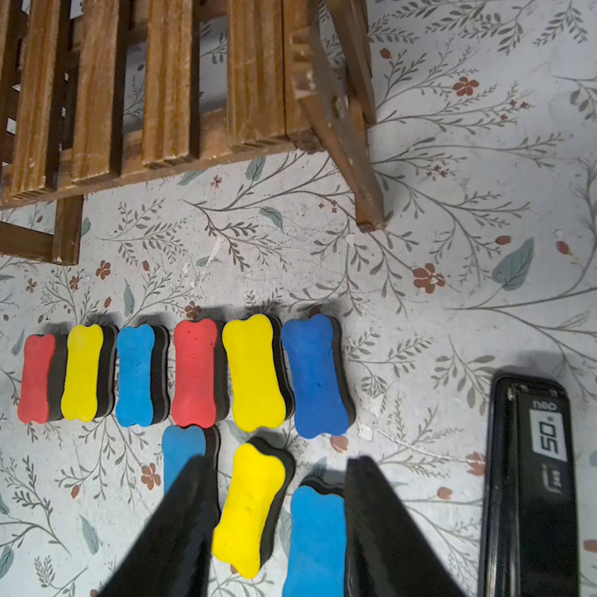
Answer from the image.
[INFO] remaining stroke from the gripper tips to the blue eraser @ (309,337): 144 mm.
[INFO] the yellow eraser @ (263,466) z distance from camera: 253 mm.
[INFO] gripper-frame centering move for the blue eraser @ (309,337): Right 16 mm; down 72 mm.
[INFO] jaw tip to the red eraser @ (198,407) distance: 200 mm.
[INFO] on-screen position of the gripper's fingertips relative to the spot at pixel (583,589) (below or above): Above.
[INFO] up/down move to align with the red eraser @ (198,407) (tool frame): Down 127 mm.
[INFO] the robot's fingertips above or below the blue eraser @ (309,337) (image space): Below.
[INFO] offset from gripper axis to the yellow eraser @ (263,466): Left 14 mm; down 141 mm.
